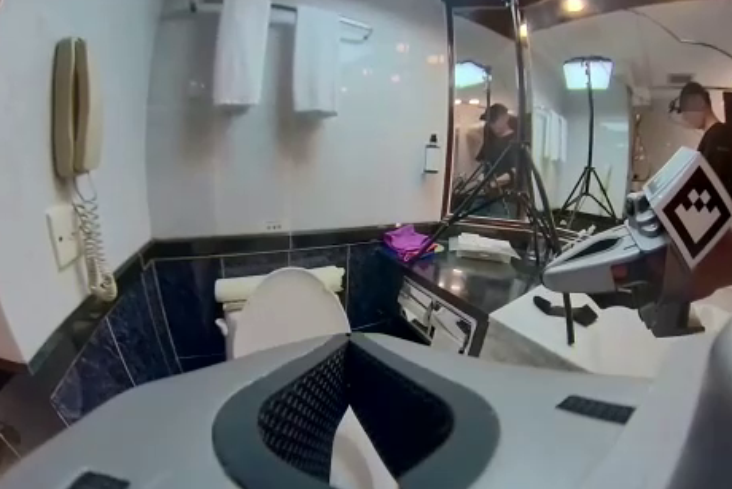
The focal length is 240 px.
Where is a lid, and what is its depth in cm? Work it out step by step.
Position in the image: (290, 306)
Edges: (240, 317), (335, 295)
Size in pixels = sqrt((335 - 240)^2 + (317 - 295)^2) = 98 px
Physical size: about 27.4 cm
Depth = focal length * physical size / size in pixels = 240 * 27.4 / 98 = 67.1 cm
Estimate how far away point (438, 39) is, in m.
0.925
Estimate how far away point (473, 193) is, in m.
0.667
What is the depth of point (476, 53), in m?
1.024
